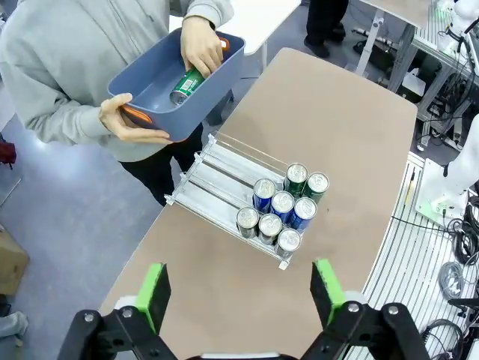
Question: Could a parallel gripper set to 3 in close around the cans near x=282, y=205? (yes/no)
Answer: Yes

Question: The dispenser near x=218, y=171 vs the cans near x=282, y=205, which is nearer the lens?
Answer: The cans is in front.

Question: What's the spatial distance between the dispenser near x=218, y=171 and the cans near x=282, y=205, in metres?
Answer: Looks like 0.265 m.

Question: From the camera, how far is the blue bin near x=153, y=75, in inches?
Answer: I'd estimate 23.4 in.

